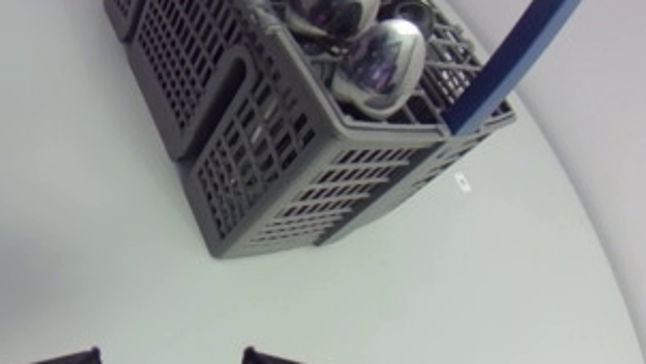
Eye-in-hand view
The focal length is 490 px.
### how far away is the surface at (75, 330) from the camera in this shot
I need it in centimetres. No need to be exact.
Approx. 19 cm.

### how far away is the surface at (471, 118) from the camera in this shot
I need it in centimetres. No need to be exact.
Approx. 20 cm.

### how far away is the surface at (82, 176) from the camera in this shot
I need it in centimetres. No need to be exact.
Approx. 23 cm.

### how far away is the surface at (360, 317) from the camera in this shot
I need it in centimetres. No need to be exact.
Approx. 28 cm.

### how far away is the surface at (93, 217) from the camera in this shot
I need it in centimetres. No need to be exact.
Approx. 22 cm.

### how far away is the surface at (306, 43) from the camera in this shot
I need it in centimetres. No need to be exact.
Approx. 18 cm.

